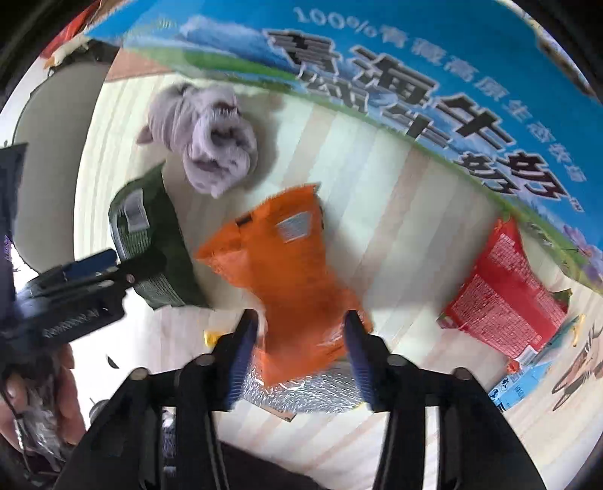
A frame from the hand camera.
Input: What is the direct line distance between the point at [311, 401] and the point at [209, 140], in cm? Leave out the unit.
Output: 23.1
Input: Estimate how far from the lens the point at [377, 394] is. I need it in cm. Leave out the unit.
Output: 6.3
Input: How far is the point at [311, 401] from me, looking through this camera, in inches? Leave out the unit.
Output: 7.3
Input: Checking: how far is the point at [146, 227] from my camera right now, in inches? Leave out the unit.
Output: 6.1
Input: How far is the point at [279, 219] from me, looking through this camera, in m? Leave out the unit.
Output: 0.144
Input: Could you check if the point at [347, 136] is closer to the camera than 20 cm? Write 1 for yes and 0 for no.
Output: 1
